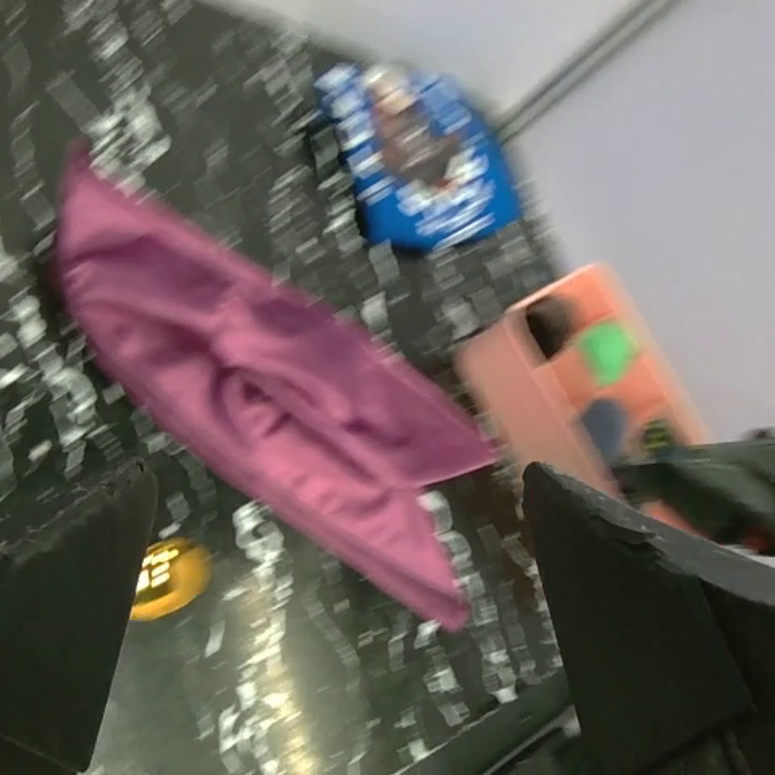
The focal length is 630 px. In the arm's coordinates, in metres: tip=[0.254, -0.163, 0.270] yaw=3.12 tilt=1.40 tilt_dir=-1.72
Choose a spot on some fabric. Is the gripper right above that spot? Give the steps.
Fabric: pixel (278, 391)
Spot straight below the gripper: (58, 611)
Gap right in the picture ~ 0.121 m
Gap up in the picture ~ 0.170 m
Picture right, in the arm's axes = (cos(yaw), sin(yaw)) = (cos(3.12), sin(3.12)) = (-1.000, 0.022)
Picture up, in the arm's axes = (-sin(yaw), cos(yaw)) = (-0.022, -1.000)
Move = gap right * picture right + gap up * picture up = 0.121 * (-1.000, 0.022) + 0.170 * (-0.022, -1.000) = (-0.125, -0.167) m
Goal = tip + move = (0.254, -0.163) + (-0.125, -0.167) = (0.129, -0.330) m
Length of the move = sqrt((-0.125)**2 + (-0.167)**2) = 0.209 m
Lined up (within 0.02 m)? 0.209 >= 0.02, so no
